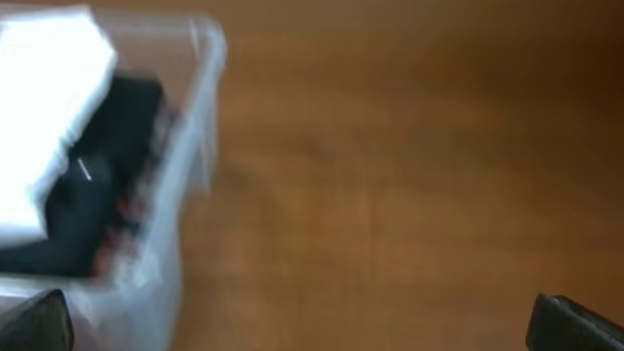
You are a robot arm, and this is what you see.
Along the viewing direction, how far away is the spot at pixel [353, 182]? about 48.2 centimetres
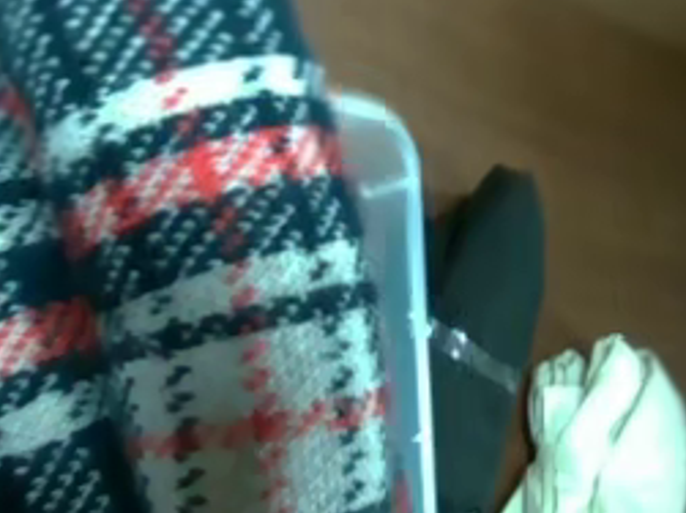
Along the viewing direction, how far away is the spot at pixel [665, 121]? about 84.0 centimetres
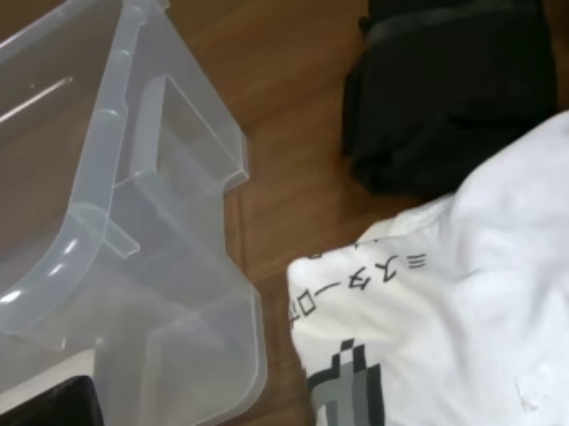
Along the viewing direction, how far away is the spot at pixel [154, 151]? about 26.2 centimetres
